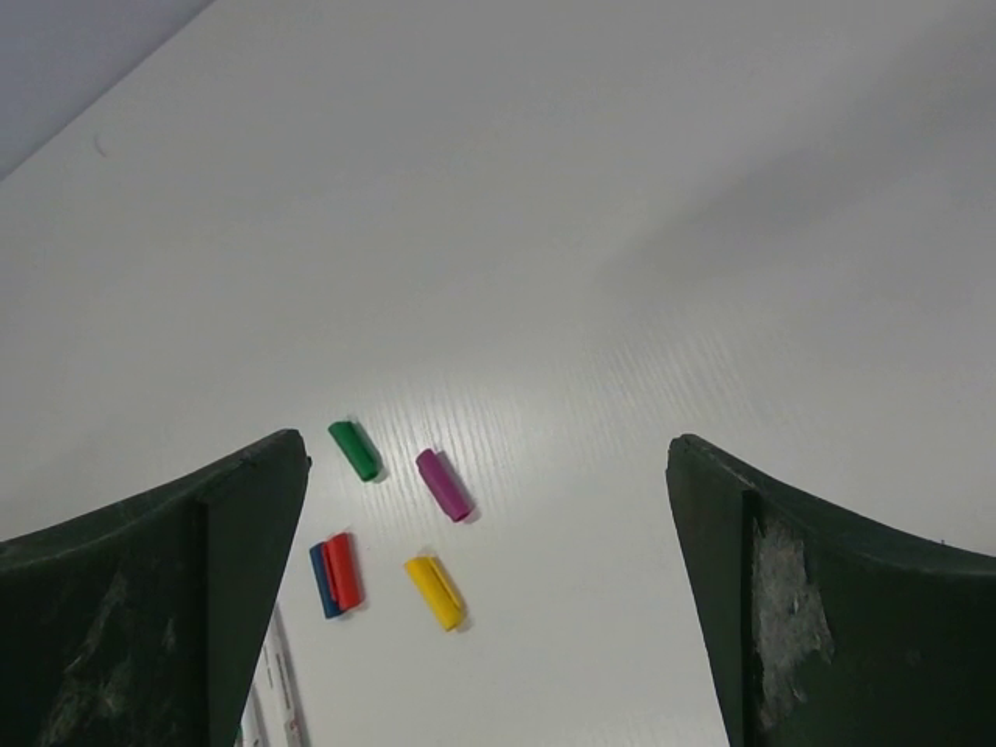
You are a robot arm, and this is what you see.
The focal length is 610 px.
Prompt: Would shifting the gripper to the right, as the camera sees it, shrink its sideways misalignment with the yellow cap at 424,568?
A: yes B: no
Response: B

Prompt: If a perception system reported the yellow cap at 424,568's side relative to the gripper in the camera view with left and right swapped by a bug, which side would it report, left or right?
A: right B: left
Response: A

